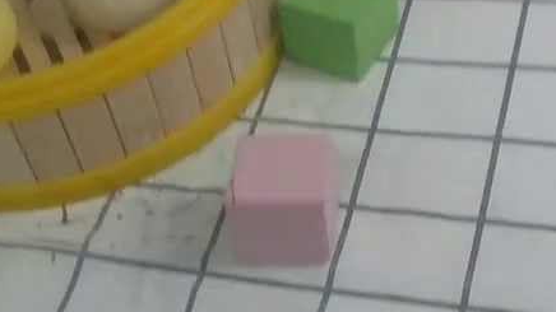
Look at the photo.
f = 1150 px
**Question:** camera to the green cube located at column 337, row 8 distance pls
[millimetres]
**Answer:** Its depth is about 458 mm.

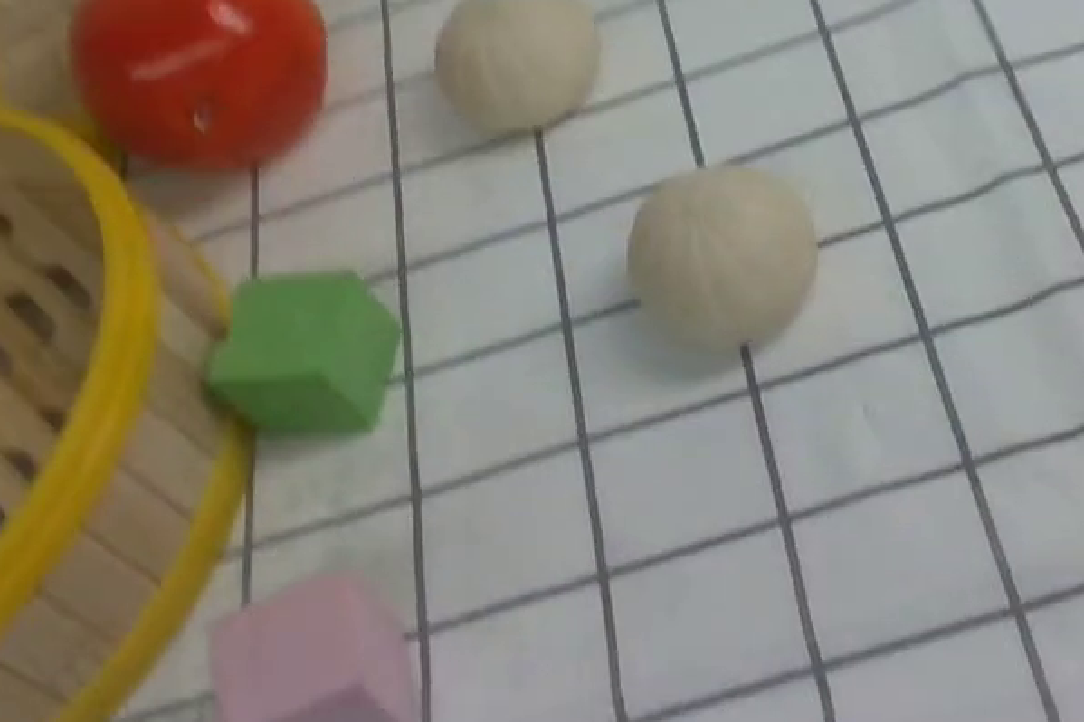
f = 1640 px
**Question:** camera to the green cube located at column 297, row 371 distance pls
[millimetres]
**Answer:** Its depth is about 440 mm.

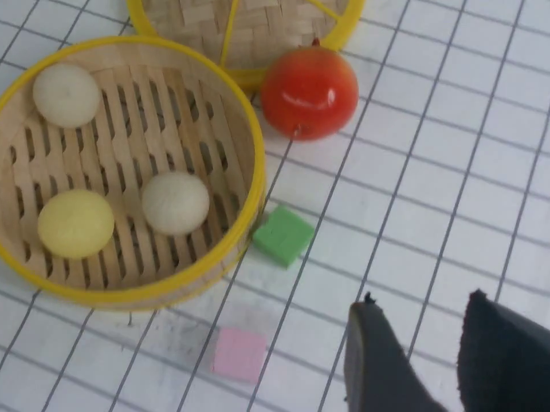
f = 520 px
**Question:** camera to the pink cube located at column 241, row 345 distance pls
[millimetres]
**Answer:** Its depth is about 373 mm.

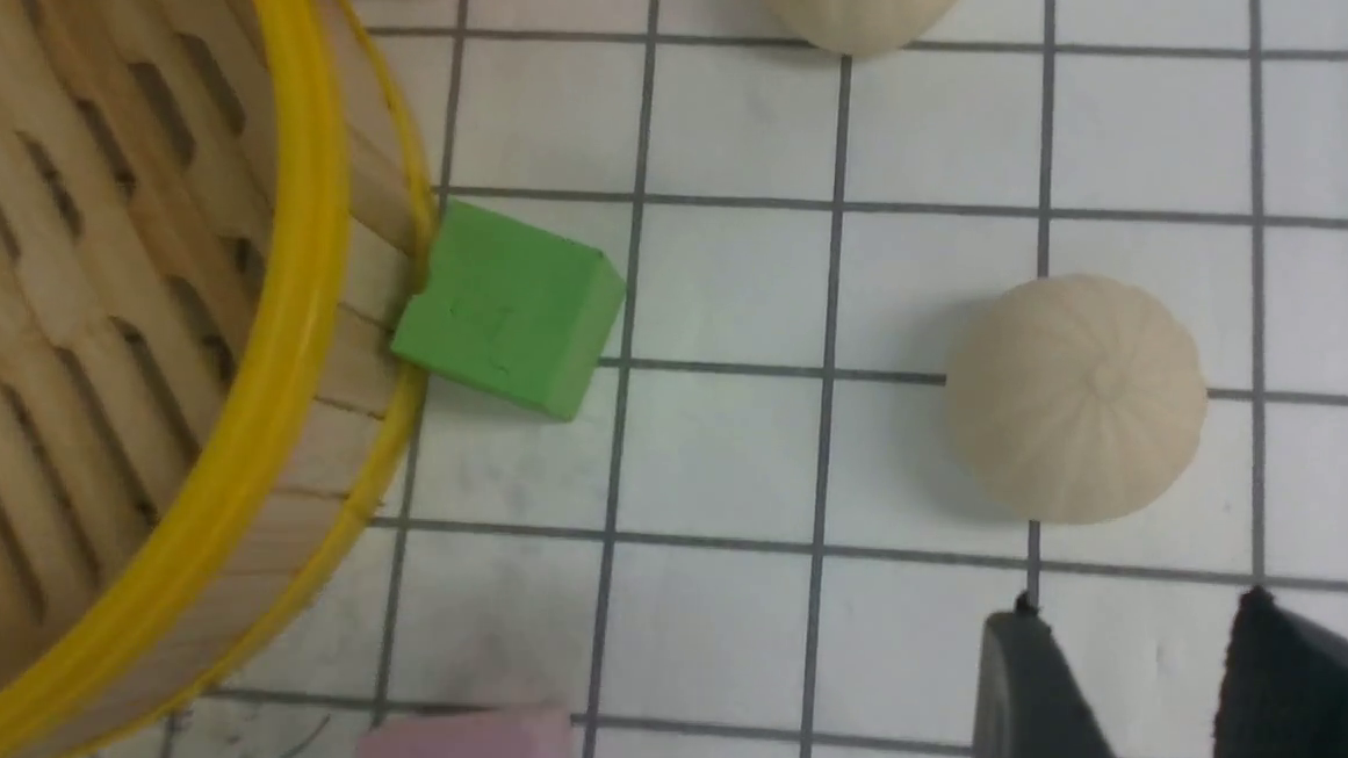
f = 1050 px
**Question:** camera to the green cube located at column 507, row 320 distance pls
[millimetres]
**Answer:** Its depth is about 219 mm.

